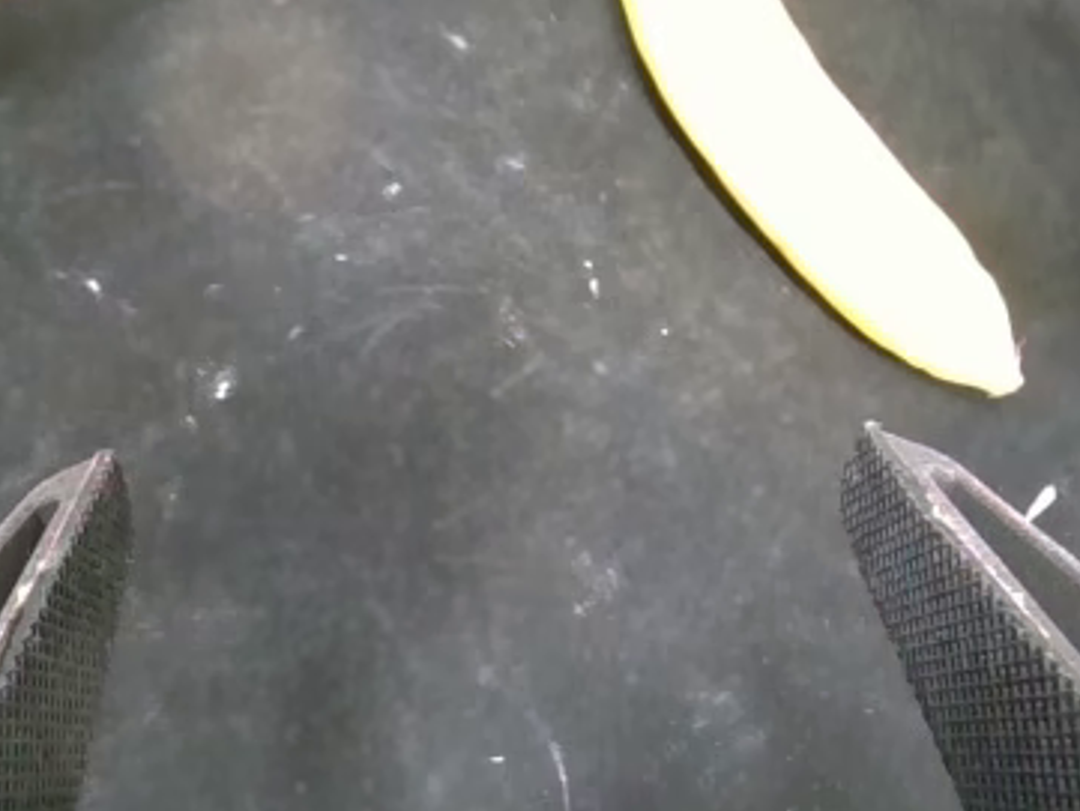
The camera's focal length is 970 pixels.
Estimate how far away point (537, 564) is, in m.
0.23
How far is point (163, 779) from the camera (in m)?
0.19
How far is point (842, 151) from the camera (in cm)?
25.4
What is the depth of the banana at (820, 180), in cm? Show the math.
True size ≈ 3.7 cm
Edge pixels: (759, 226), (876, 138)
Size in the image = sqrt((876 - 759)^2 + (226 - 138)^2) = 146 px
Depth = focal length * true size / size in the image = 970 * 3.7 / 146 = 24.6 cm
